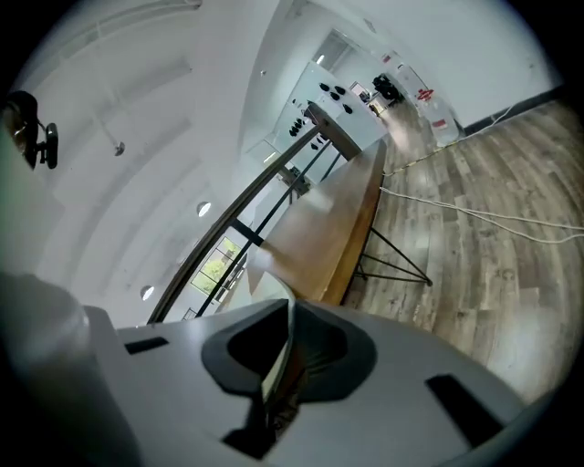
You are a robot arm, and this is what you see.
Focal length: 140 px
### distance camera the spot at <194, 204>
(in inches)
179.4 in

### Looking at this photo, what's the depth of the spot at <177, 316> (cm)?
498.1 cm

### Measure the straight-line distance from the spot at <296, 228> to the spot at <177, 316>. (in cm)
842.4 cm

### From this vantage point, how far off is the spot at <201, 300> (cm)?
572.3 cm

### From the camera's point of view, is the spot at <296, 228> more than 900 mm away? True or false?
false

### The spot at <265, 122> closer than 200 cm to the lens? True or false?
false

